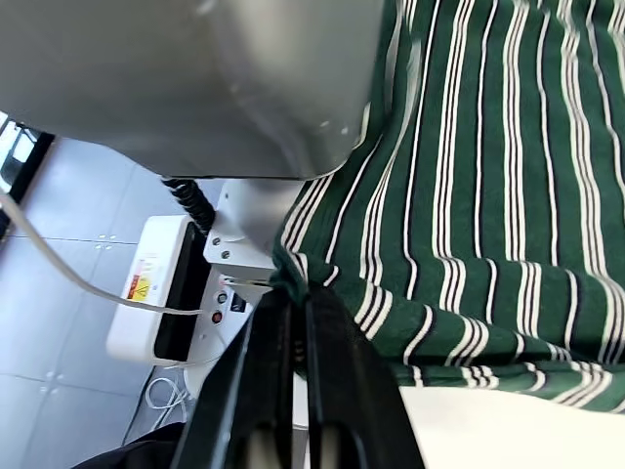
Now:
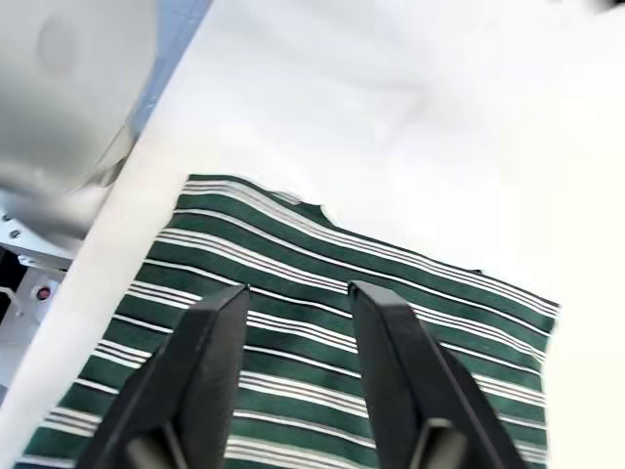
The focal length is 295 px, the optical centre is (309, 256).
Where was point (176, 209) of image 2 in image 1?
moved
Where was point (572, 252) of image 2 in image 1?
out of view
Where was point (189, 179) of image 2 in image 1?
moved
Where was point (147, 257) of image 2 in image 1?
moved
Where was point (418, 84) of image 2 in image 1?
out of view
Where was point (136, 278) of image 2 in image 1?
moved
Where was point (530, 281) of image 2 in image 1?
out of view
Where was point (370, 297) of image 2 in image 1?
on the gripper
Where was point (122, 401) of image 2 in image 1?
on the gripper
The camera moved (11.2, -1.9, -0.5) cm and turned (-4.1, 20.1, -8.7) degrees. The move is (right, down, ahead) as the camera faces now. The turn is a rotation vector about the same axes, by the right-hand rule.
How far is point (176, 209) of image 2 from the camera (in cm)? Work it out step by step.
Same point in image 1: it moved, so can't triangulate
Depth by eye ≈ 20.3 cm
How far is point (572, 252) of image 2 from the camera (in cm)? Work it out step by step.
Same point in image 1: out of view, so can't triangulate
Depth by eye ≈ 28.3 cm
